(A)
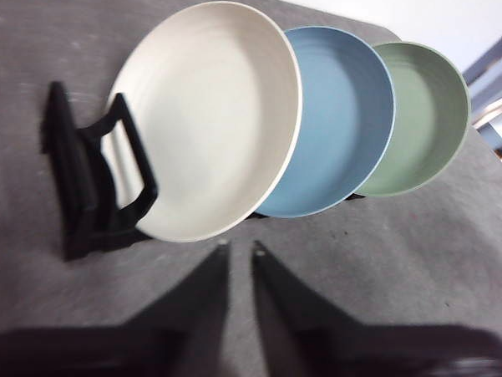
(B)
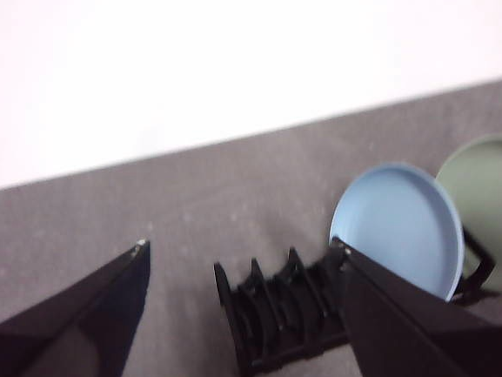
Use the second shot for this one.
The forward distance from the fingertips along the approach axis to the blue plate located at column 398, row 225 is 332 millimeters.
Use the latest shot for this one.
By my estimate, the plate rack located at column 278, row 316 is 456 millimeters from the camera.
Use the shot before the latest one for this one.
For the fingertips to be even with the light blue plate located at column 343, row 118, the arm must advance 258 millimeters.
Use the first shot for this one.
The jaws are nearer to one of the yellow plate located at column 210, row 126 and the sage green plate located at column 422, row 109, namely the yellow plate.
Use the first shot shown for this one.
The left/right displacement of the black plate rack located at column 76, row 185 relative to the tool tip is 113 millimeters to the left.
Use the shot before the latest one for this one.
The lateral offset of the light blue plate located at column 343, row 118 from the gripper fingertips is 102 millimeters to the right.
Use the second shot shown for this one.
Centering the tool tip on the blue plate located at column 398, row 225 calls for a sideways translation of 199 millimeters to the right.
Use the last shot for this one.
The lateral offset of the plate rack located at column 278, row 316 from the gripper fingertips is 43 millimeters to the right.
